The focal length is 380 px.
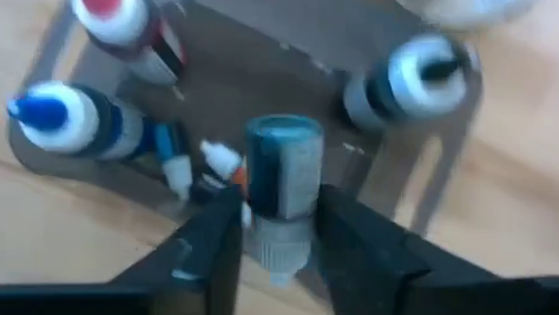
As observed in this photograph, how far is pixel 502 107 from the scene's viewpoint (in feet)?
0.890

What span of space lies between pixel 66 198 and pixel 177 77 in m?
0.108

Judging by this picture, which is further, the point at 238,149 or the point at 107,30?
the point at 238,149

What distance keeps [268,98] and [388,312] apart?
0.202 metres

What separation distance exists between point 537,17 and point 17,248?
0.384 meters

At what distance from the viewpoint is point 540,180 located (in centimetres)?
27.3

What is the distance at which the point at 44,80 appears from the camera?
0.789 ft

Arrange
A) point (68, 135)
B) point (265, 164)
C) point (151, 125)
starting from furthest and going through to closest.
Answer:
1. point (151, 125)
2. point (68, 135)
3. point (265, 164)

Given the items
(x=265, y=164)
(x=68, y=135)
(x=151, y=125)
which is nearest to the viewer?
(x=265, y=164)

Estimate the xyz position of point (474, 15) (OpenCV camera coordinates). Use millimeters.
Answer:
(120, -88, 242)

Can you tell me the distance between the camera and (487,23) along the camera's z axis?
0.251m

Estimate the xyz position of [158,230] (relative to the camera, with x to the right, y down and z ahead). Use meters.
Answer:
(-0.079, 0.048, 0.248)

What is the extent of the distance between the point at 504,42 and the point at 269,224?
0.252 m

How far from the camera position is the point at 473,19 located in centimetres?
24.4

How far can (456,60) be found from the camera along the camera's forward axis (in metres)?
0.165

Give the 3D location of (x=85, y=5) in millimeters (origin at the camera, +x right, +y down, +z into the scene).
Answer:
(-81, -64, 152)

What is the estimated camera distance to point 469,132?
0.269m

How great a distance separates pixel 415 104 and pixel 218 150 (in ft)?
0.413

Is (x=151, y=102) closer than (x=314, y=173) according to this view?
No

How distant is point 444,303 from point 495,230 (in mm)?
251

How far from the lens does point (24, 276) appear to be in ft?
0.786

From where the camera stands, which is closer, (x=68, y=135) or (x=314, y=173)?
(x=314, y=173)

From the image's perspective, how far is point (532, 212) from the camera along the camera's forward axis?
272mm
